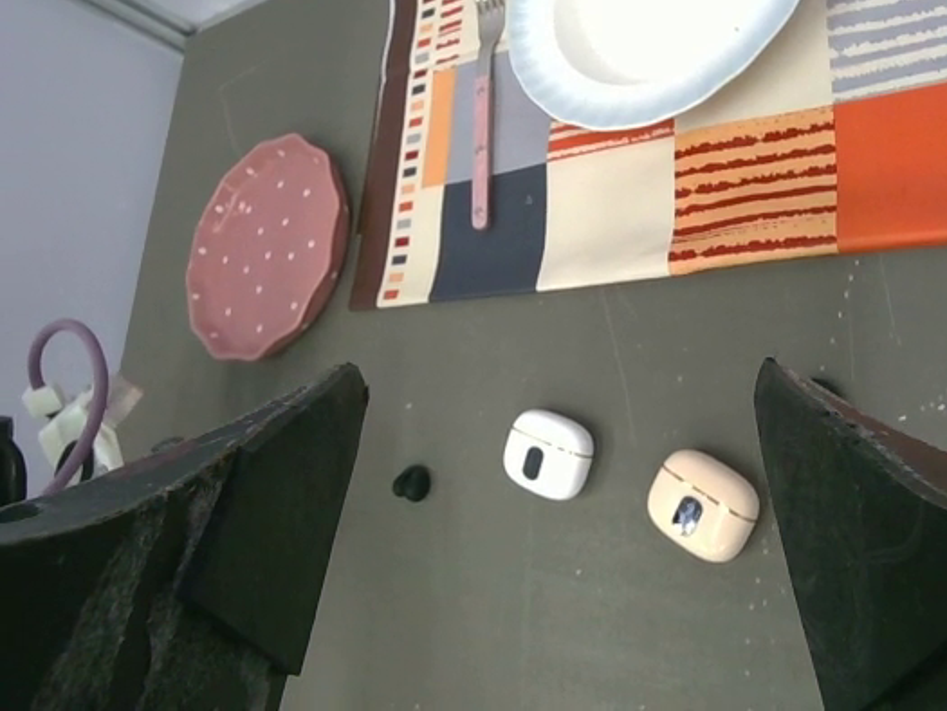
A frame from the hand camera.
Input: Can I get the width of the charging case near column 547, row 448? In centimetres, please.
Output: 5.2
